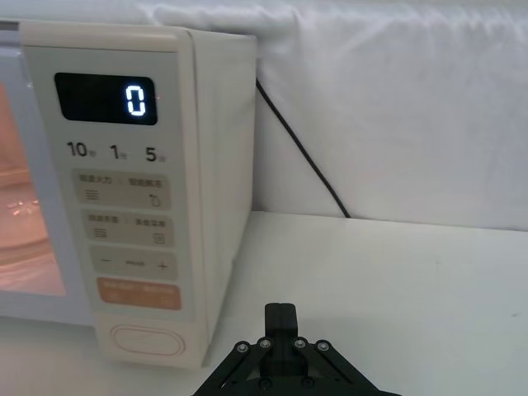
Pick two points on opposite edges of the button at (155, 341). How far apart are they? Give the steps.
True size ≈ 5.7 cm
Edges: (111, 336), (184, 345)
Apparent size = sqrt((184 - 111)^2 + (345 - 336)^2) = 74 px
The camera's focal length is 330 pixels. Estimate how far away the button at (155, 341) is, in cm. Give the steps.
Distance from the camera = focal length * true size / apparent size = 330 * 5.7 / 74 = 25.4 cm
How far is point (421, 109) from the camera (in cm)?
42.7
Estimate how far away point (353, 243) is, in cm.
45.5
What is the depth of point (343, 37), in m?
0.399
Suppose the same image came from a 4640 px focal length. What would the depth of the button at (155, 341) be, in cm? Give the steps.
Distance from the camera = focal length * true size / apparent size = 4640 * 5.7 / 74 = 357.4 cm
